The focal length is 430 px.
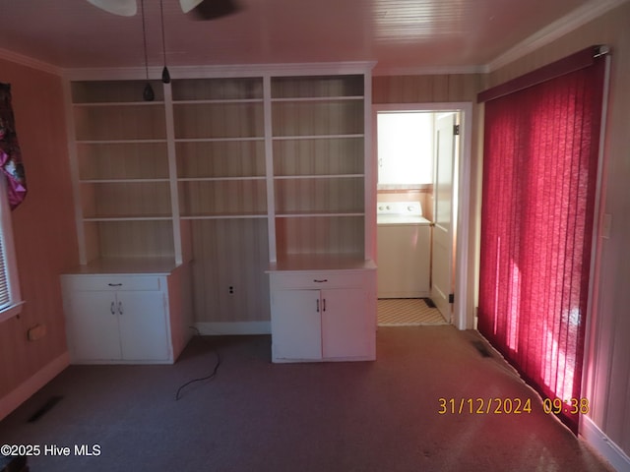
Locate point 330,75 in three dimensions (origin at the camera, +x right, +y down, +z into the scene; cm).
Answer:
(12, -125, 332)

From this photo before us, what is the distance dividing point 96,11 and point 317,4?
1.08m

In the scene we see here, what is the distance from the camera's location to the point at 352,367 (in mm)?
3186

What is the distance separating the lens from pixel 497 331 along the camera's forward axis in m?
3.36

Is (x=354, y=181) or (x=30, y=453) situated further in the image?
(x=354, y=181)

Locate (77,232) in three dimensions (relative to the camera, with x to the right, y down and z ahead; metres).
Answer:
(-1.92, -0.03, 3.44)

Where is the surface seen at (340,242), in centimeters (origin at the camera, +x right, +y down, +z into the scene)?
(22, 6, 375)

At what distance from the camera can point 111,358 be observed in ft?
10.8

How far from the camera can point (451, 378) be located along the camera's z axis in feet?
9.87

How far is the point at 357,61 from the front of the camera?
320 centimetres

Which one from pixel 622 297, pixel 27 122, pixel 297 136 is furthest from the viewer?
pixel 297 136

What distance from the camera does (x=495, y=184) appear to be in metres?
3.25

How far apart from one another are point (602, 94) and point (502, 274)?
4.97 feet

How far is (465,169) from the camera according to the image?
3.63m

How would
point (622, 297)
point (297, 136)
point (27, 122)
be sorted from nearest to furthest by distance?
point (622, 297) < point (27, 122) < point (297, 136)

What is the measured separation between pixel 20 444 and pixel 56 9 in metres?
2.30

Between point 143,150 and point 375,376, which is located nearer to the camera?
point 375,376

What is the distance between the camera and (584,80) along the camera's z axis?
2.15 metres

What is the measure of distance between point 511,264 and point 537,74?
1.27m

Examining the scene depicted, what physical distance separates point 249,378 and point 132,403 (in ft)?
2.56

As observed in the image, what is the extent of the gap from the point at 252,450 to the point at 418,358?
5.12 feet

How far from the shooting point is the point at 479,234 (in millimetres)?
3676

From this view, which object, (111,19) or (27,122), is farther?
(27,122)
